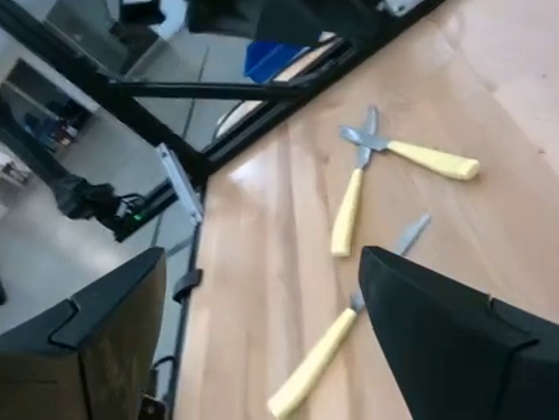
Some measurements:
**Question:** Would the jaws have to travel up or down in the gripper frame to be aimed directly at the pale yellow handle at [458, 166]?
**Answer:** down

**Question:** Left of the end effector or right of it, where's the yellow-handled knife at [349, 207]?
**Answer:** right

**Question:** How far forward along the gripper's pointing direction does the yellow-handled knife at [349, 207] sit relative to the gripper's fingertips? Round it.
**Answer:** 31 centimeters

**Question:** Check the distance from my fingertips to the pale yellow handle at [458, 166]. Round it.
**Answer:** 33 centimeters

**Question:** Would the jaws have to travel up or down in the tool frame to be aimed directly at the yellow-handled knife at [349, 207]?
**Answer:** down

